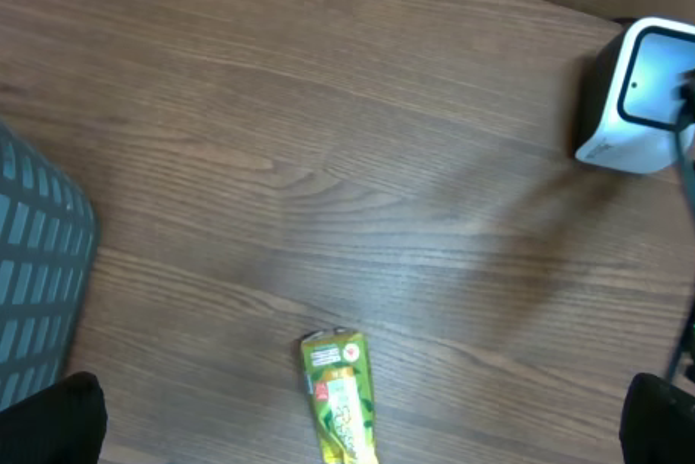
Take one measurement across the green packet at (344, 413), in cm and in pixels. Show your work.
Real size ≈ 4.8 cm
Endpoints: (315, 418), (372, 410)
Size in pixels = √((372 - 315)² + (418 - 410)²) = 58 px
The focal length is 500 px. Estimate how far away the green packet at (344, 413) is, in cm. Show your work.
Depth = focal length × real size / size in pixels = 500 × 4.8 / 58 = 41.4 cm
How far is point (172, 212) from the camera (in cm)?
46.2
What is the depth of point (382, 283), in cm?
46.8
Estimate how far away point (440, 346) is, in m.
0.464
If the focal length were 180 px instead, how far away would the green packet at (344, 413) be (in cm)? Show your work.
Depth = focal length × real size / size in pixels = 180 × 4.8 / 58 = 14.9 cm
